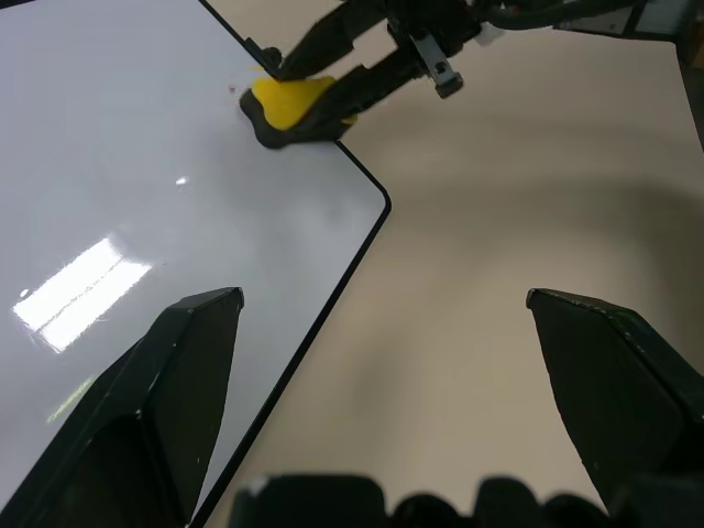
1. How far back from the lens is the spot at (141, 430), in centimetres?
Depth: 5.9 centimetres.
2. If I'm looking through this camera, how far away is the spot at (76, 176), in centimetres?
Estimated at 16.8 centimetres.
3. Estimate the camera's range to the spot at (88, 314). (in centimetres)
It's about 15.4 centimetres away.
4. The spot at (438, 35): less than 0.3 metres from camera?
yes
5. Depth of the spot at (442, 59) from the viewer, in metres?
About 0.203 metres from the camera.
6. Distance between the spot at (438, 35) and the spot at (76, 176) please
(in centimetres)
About 17.2 centimetres apart.
